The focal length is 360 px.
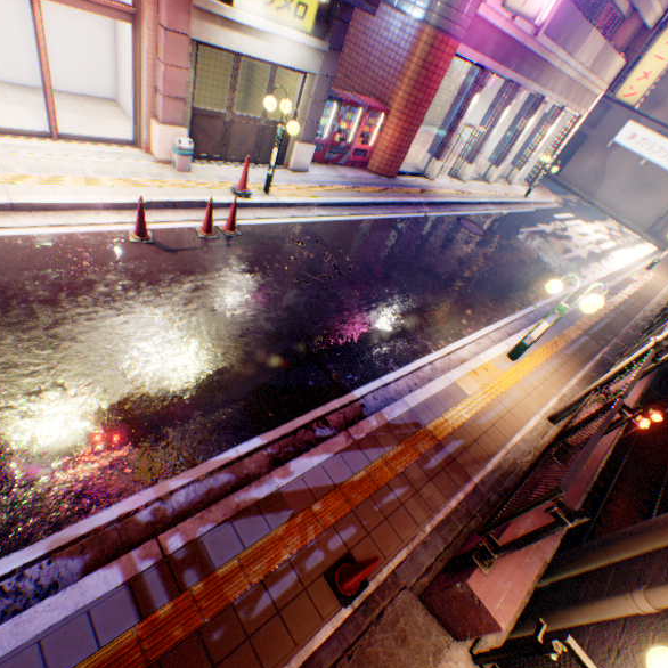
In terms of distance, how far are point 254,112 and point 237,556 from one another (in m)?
12.8

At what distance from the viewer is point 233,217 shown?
811cm

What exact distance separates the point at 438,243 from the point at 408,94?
5.16 metres

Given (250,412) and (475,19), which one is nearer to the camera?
(250,412)

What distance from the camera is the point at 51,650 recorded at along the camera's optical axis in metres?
2.89

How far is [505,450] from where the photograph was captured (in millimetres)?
6359

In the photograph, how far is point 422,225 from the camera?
13.0 meters

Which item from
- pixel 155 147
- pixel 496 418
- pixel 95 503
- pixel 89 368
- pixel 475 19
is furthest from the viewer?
pixel 475 19

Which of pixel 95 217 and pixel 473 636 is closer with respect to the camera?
pixel 473 636

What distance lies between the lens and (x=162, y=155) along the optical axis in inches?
349

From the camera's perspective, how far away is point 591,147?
2924 cm

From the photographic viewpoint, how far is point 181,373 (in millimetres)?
5370

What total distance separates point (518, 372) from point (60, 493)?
330 inches

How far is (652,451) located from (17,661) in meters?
28.3

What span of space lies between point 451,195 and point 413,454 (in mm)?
13814

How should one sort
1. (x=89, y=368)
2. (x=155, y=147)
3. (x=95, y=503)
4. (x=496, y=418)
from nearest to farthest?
(x=95, y=503) → (x=89, y=368) → (x=496, y=418) → (x=155, y=147)

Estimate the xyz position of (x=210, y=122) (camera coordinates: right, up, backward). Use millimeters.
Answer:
(-3074, 5245, -9230)

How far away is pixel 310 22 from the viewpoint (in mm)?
8839

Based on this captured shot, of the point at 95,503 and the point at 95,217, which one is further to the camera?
the point at 95,217

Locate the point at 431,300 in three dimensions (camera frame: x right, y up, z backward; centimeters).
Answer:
(255, 86, -954)

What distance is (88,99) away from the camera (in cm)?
999

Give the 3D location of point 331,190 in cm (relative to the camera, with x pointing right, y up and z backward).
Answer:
(-8, 449, -1163)

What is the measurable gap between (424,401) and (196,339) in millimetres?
4052
